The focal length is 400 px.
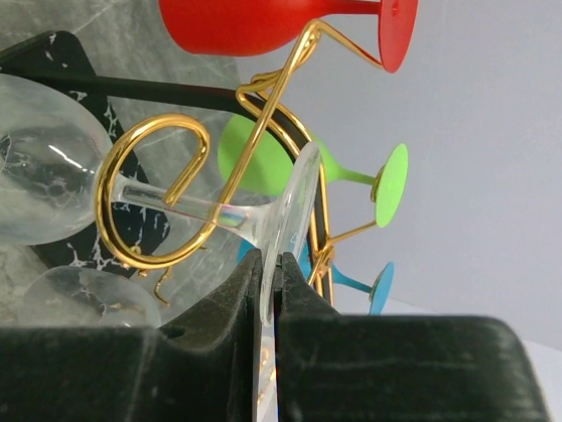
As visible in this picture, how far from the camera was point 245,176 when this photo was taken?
1.270 feet

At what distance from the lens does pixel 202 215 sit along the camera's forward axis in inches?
5.95

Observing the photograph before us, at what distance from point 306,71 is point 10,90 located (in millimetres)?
446

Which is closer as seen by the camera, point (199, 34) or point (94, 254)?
point (199, 34)

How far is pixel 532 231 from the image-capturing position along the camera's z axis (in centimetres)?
53.8

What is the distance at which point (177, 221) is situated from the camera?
0.558 metres

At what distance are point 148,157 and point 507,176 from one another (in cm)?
45.8

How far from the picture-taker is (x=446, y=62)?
455 millimetres

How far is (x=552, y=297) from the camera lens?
584mm

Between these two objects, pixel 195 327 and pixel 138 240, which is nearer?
pixel 195 327

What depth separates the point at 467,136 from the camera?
50.0 centimetres

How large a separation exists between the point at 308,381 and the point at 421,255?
68.0cm

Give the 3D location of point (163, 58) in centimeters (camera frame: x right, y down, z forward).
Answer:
(-14.1, -18.3, 47.5)

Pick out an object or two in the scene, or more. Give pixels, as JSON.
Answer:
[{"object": "clear wine glass", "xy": [28, 176]}, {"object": "wine glass rack", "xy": [149, 131]}]

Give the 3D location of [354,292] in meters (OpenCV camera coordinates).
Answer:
(0.146, 0.163, 0.788)

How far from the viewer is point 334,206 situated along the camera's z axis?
27.51 inches

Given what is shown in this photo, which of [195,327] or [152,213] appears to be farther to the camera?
[152,213]

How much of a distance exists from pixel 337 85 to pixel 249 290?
49.1 cm
